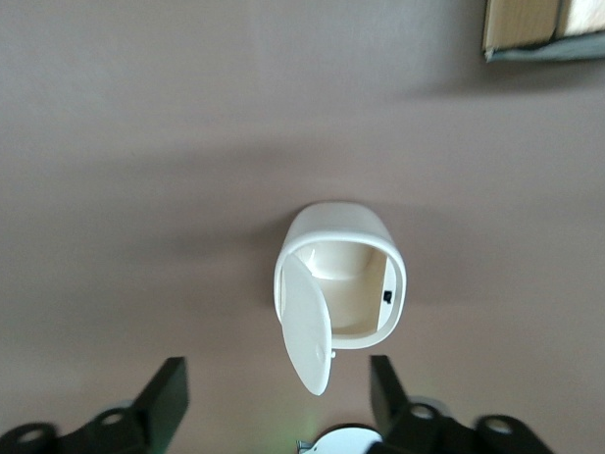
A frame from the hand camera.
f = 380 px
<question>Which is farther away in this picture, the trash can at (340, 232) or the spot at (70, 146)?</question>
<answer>the spot at (70, 146)</answer>
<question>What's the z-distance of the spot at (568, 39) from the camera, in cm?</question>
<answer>around 27.6 centimetres</answer>
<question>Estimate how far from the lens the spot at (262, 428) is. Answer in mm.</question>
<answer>around 636 millimetres</answer>
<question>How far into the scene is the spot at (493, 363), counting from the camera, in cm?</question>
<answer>around 56.2 centimetres</answer>
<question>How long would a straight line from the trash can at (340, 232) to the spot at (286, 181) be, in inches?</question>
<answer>around 5.7 inches</answer>
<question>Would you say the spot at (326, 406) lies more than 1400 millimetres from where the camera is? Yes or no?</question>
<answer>no</answer>
